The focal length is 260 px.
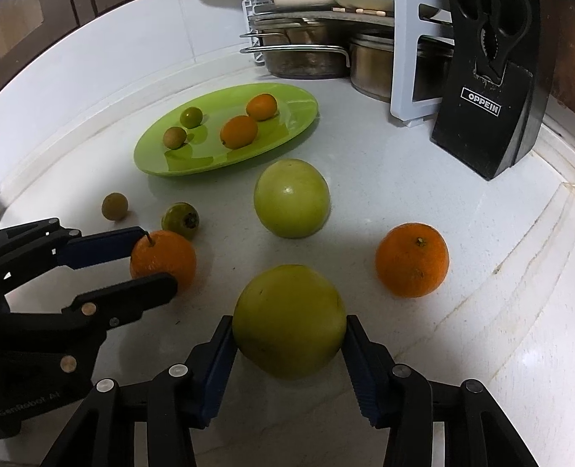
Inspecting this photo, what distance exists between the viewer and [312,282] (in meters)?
0.103

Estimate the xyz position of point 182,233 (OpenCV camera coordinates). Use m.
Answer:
(-0.073, -0.001, 0.171)

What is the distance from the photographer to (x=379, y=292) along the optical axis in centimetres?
14.1

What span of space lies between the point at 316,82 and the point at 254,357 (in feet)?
1.375

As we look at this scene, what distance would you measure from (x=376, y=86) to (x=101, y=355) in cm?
41.5

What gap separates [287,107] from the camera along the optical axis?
0.943 feet

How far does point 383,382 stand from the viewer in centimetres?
6.9

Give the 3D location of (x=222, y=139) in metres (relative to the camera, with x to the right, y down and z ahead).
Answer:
(-0.062, -0.091, 0.234)

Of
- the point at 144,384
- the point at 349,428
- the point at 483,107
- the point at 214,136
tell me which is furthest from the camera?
the point at 214,136

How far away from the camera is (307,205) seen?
0.148 meters

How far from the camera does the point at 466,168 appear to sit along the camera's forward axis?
207mm

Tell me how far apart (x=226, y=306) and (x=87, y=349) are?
8.8cm

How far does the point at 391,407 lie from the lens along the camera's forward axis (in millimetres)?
60

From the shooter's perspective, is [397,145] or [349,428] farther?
[397,145]

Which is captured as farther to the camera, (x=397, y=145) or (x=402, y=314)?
(x=397, y=145)

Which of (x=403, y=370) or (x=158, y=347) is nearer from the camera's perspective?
(x=403, y=370)

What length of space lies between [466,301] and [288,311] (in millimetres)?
116

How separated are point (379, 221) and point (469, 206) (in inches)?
3.37

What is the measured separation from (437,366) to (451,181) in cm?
16.2

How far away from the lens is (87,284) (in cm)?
17.0

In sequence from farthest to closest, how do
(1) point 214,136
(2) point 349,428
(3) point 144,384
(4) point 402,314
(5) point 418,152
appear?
1. (1) point 214,136
2. (5) point 418,152
3. (4) point 402,314
4. (2) point 349,428
5. (3) point 144,384

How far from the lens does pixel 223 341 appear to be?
0.312ft

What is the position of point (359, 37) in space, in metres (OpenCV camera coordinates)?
(0.095, -0.266, 0.267)
